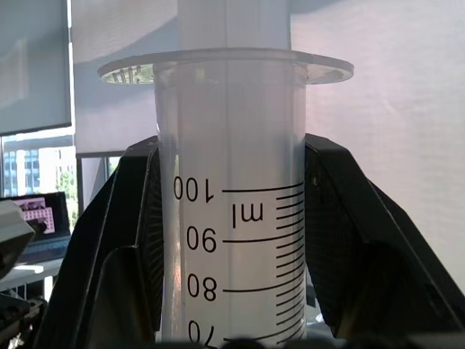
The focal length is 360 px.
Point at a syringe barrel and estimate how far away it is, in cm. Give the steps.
Pixel: (231, 112)
Edge pixels: (163, 198), (303, 198)
Apparent size = 303 − 163 = 140 px
Actual size ≈ 3.3 cm
Distance = focal length × actual size / apparent size = 360 × 3.3 / 140 = 8.5 cm
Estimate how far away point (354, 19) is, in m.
0.794
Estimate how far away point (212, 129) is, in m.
0.079
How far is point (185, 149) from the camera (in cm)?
8.2
